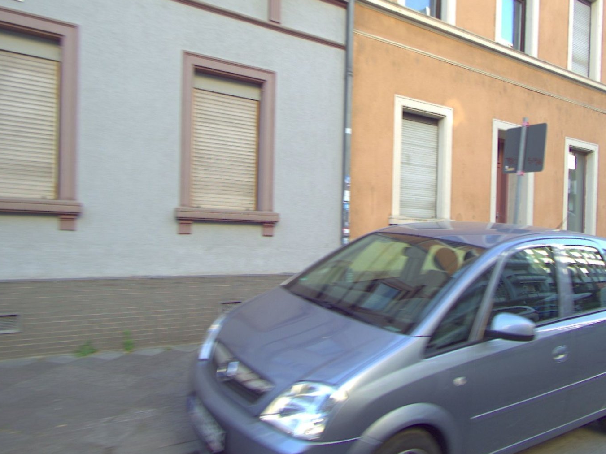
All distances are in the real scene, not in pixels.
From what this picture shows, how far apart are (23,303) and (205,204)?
2269mm

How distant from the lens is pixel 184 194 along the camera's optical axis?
5.61 metres

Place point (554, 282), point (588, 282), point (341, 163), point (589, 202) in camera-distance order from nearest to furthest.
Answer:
point (554, 282) → point (588, 282) → point (341, 163) → point (589, 202)

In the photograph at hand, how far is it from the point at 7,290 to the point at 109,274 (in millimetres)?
959

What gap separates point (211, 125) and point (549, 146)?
7602mm

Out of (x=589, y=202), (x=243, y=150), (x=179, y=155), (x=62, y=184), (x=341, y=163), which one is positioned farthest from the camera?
(x=589, y=202)

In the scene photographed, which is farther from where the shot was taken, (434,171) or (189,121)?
(434,171)

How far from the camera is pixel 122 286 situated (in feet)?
16.8

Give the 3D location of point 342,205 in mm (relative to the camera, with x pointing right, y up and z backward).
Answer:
(605, 303, -6720)

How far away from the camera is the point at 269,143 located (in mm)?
6196

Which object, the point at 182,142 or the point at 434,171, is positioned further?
the point at 434,171

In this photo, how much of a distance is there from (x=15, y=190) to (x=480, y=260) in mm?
4763

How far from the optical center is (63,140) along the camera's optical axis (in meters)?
4.91

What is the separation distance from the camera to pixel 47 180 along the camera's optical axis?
16.4 feet

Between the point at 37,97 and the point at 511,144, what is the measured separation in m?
5.84

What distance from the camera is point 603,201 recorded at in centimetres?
1087

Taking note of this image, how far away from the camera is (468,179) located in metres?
8.32

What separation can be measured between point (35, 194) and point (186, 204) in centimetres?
161

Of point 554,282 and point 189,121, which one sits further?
point 189,121

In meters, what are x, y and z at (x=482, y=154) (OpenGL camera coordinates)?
(3.46, 1.34, -8.50)

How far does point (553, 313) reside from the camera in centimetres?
296

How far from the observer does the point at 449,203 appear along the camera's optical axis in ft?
26.4

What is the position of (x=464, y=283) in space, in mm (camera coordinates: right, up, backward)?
(879, -297, -2392)
